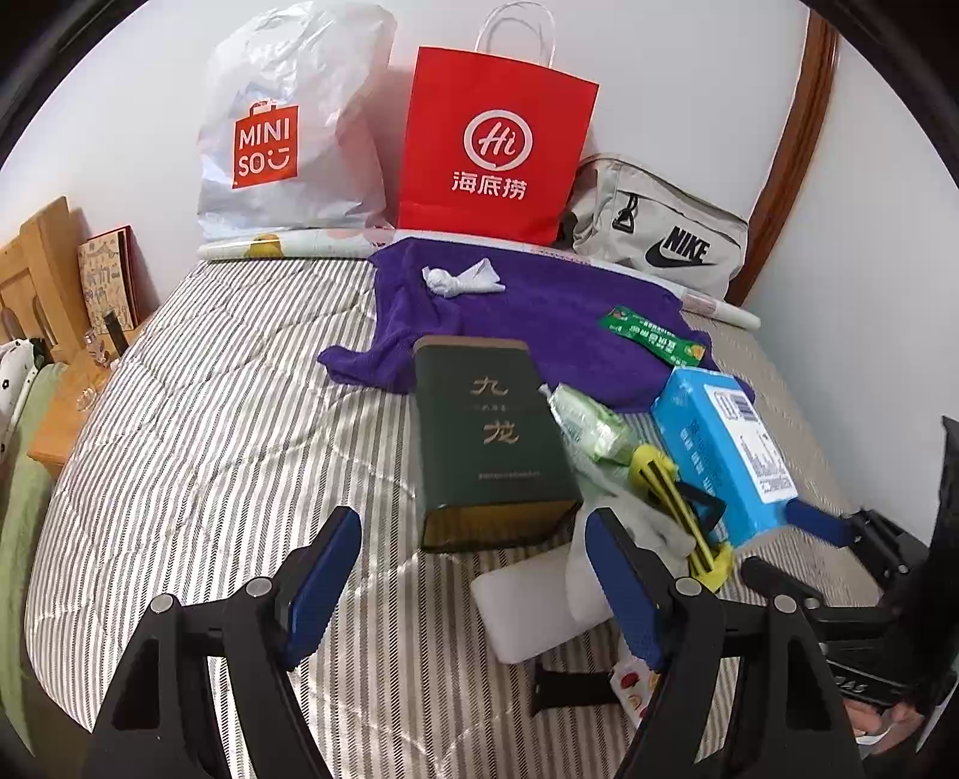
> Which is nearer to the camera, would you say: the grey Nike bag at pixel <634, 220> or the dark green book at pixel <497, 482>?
The dark green book is nearer the lens.
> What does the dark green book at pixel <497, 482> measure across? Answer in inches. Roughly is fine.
About 3 inches.
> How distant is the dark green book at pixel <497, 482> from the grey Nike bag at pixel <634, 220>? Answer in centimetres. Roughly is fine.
About 47 centimetres, straight-line.
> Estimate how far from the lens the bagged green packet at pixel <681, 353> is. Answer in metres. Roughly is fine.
0.36 metres or so.
